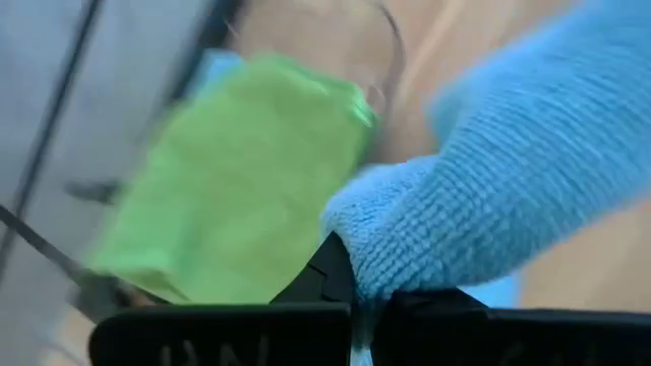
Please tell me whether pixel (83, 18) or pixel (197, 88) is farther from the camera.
Pixel (83, 18).
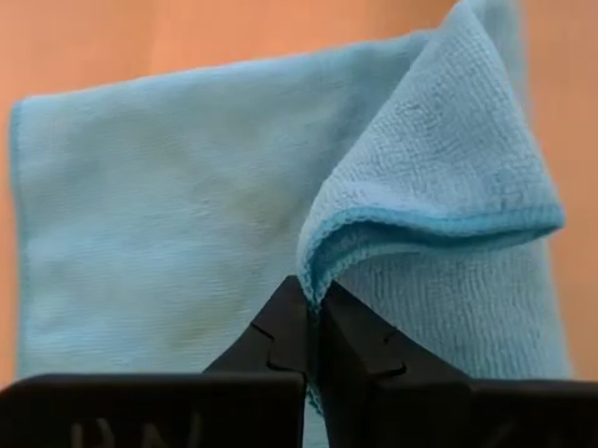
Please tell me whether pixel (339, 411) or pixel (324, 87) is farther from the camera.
Pixel (324, 87).
